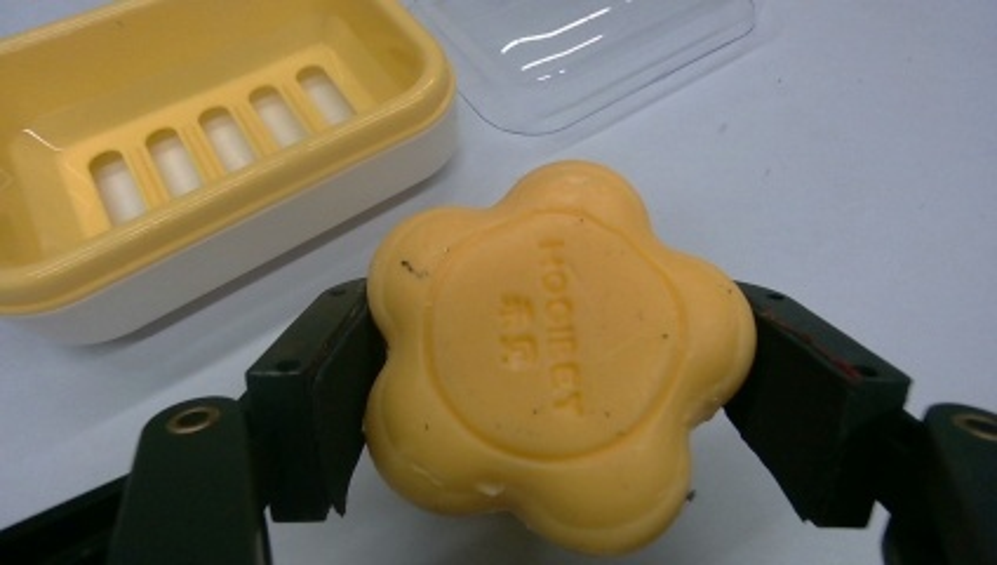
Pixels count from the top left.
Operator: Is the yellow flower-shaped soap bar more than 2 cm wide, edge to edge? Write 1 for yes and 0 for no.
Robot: 1
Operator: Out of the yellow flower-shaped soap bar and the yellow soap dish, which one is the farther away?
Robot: yellow soap dish
